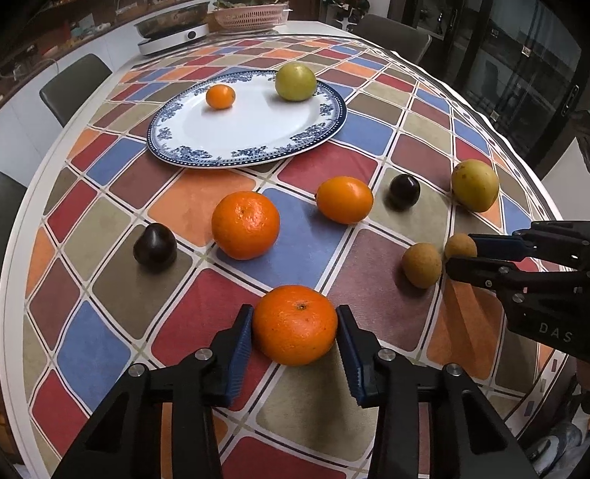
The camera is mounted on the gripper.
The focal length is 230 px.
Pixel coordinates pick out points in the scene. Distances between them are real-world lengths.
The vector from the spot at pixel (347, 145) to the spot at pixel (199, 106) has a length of 18 cm.
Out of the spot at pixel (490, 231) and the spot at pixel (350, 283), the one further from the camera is the spot at pixel (490, 231).
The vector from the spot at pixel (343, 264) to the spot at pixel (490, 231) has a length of 16 cm.
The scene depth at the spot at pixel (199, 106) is 23 cm.
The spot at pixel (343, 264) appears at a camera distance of 14 cm.
